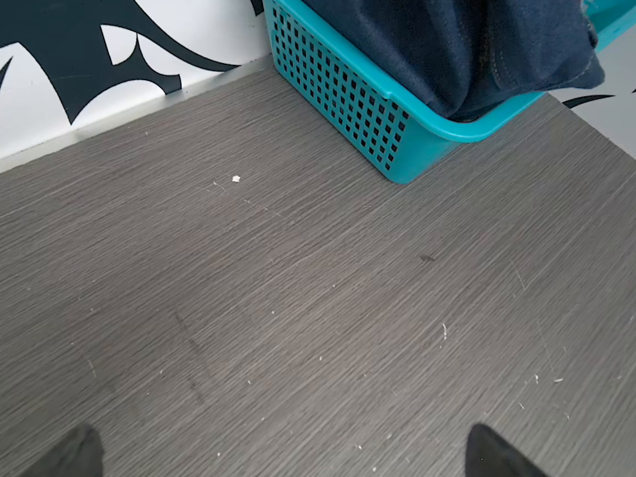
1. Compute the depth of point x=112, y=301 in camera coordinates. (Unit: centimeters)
About 26.3 cm
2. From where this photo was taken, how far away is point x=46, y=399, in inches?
About 8.8 in
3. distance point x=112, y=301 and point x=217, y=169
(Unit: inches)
About 5.5 in
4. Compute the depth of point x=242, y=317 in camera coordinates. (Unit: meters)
About 0.278 m
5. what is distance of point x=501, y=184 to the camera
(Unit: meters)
About 0.398 m
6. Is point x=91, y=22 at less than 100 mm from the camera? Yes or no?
No
